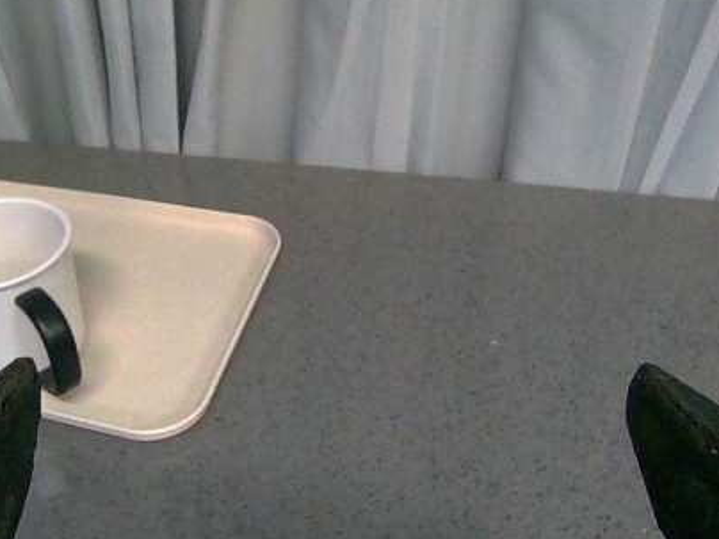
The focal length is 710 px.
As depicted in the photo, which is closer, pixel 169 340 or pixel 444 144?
pixel 169 340

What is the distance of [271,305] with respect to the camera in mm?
498

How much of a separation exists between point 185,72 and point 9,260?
279 mm

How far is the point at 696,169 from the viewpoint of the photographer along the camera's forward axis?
0.618m

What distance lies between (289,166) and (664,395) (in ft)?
1.970

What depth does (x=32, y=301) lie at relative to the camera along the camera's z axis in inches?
14.26

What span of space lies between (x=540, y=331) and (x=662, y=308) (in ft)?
0.316

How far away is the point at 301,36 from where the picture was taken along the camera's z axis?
1.934 ft

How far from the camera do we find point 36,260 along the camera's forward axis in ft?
1.435

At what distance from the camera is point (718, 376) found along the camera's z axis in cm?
46.8

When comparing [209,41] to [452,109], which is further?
[452,109]

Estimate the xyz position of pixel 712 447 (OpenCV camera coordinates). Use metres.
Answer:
(0.040, 0.020, 0.088)

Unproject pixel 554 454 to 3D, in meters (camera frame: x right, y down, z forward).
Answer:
(0.104, 0.100, 0.405)

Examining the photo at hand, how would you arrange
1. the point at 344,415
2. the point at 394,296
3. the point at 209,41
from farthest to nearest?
1. the point at 209,41
2. the point at 394,296
3. the point at 344,415

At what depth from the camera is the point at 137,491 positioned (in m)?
0.362

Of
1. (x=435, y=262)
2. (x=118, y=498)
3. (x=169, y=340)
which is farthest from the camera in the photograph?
(x=435, y=262)

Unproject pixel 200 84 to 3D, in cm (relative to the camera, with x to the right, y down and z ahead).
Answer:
(-14.6, -17.0, 62.9)

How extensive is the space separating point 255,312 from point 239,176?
205mm

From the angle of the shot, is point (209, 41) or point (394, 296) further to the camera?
point (209, 41)

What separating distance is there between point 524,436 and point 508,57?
0.333 metres

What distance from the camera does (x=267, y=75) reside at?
2.068ft

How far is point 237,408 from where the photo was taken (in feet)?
1.364

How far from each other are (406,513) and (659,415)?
0.945 ft
